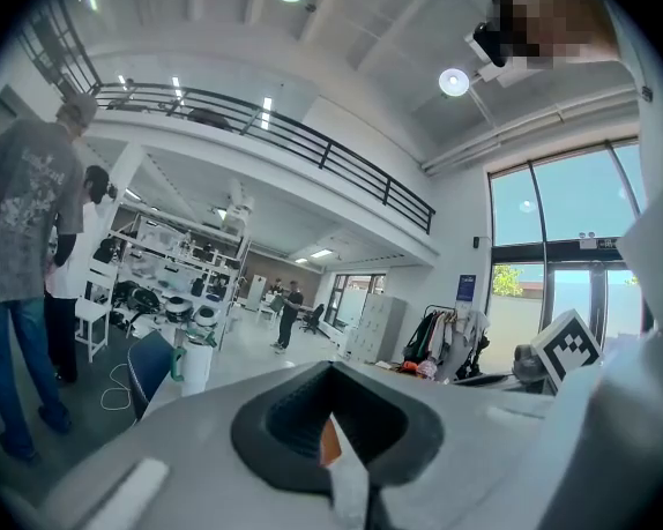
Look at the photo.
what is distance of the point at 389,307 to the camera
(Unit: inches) Approximately 130.6 in.
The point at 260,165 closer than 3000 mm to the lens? yes
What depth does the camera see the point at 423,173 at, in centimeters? Approximately 364.4 cm.
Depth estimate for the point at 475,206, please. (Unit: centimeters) Around 269.4 cm.
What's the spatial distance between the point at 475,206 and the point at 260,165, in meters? I get 3.643 m.
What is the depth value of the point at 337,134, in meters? 2.763 m.
